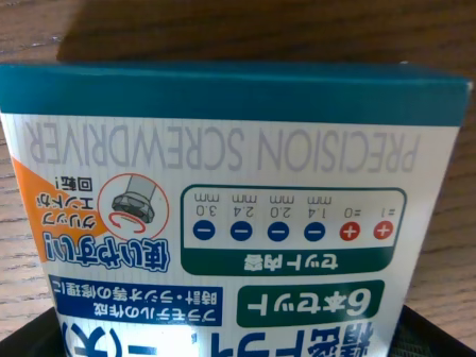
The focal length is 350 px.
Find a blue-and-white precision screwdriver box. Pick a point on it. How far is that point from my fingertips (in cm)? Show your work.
Where the fingertips would meet: pixel (221, 316), depth ≈ 9.5 cm
Blue-and-white precision screwdriver box: pixel (225, 159), depth ≈ 5.2 cm
Ahead = object depth − fingertip depth = 5.2 − 9.5 = -4.3 cm
Right of the fingertips ≈ 0.1 cm
Down from the fingertips ≈ -3.9 cm
Total distance = √(ahead² + right² + down²) = √((-4.3)² + 0.1² + (-3.9)²) = 5.8 cm
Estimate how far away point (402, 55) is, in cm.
7.1
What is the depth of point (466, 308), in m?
0.09
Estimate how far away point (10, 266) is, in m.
0.10
